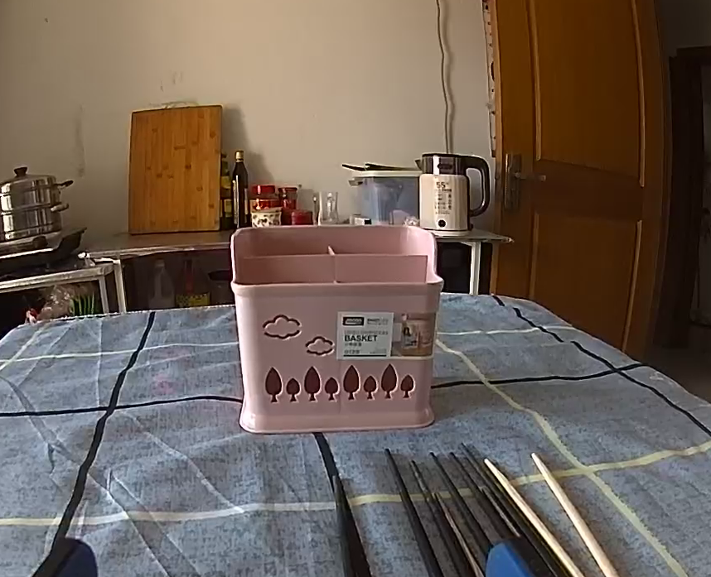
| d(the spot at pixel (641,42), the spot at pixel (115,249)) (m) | 1.99 |
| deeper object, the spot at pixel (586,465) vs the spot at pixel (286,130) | spot at pixel (286,130) |
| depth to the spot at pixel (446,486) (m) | 0.30 |
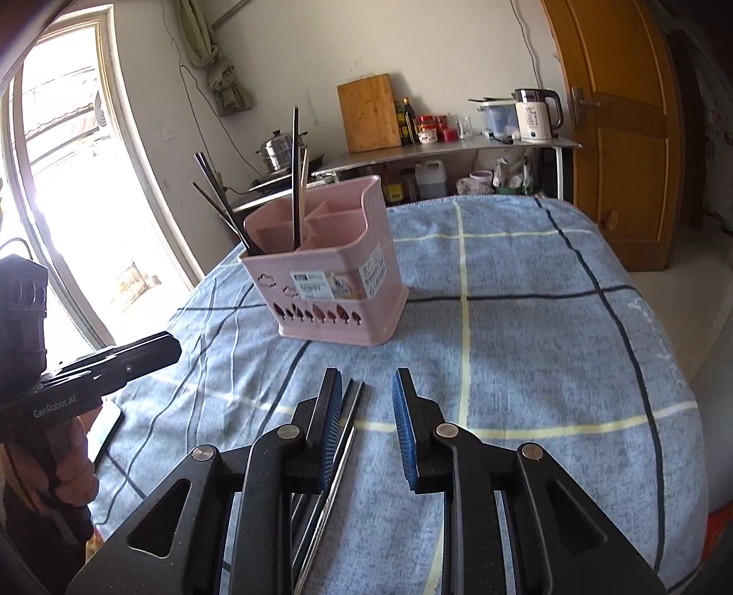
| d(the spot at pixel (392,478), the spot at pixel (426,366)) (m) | 0.10 |
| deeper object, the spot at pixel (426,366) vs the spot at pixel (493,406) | spot at pixel (426,366) |
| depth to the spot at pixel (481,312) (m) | 0.27 |
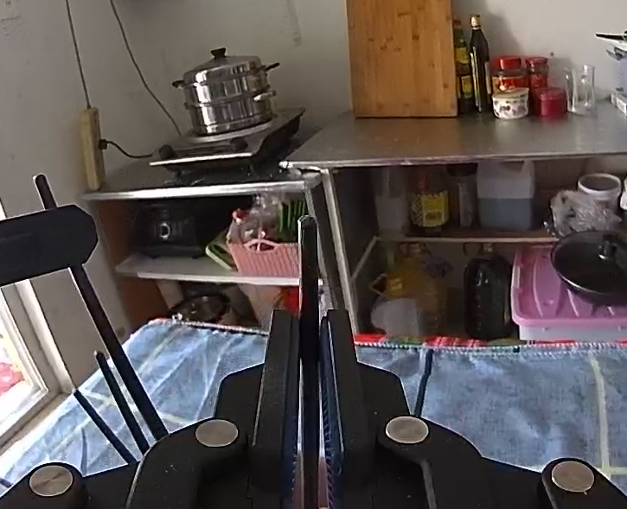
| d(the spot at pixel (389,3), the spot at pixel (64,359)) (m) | 1.40 |
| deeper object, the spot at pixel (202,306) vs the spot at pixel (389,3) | spot at pixel (202,306) |
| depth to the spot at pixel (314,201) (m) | 1.24 |
